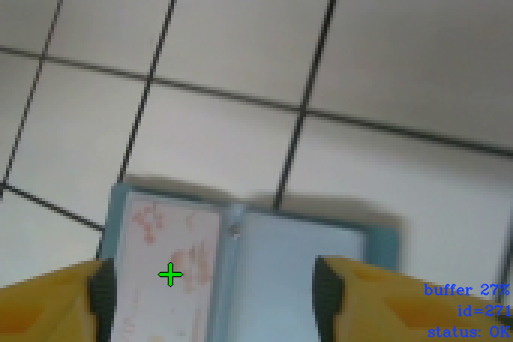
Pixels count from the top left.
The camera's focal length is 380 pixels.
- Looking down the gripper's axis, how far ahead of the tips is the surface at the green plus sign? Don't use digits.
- Eight centimetres
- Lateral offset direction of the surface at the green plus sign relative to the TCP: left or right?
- Left
